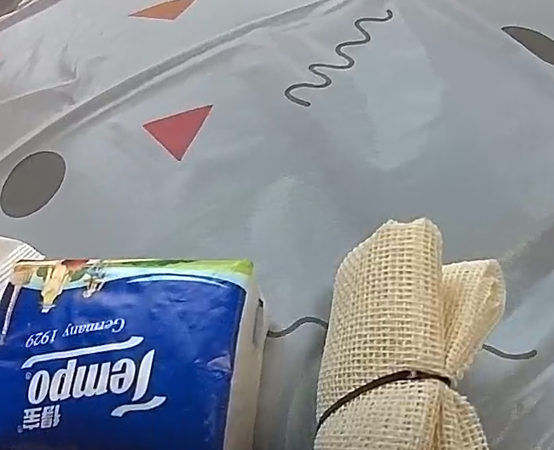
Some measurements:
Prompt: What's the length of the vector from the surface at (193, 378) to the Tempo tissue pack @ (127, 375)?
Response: Roughly 1.6 centimeters

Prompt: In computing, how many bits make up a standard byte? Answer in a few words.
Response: Eight bits

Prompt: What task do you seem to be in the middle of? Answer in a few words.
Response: Possibly picking up or sorting tabletop items

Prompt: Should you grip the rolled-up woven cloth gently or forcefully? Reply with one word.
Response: Gently

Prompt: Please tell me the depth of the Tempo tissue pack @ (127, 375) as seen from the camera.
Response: Roughly 11.0 centimeters

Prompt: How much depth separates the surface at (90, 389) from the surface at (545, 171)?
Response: Roughly 4.9 centimeters

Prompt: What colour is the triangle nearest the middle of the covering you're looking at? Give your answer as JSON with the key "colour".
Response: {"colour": "red"}

